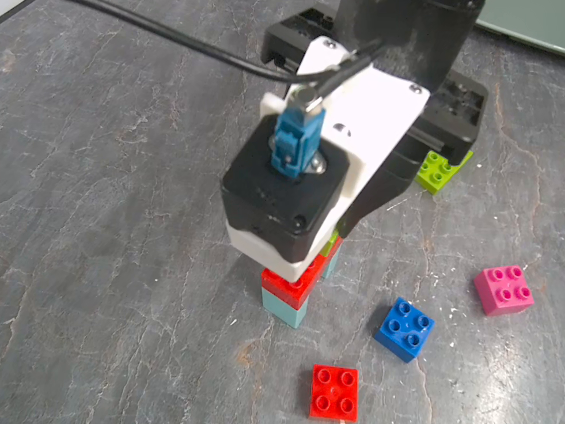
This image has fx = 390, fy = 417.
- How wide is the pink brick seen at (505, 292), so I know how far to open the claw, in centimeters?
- 3.8 cm
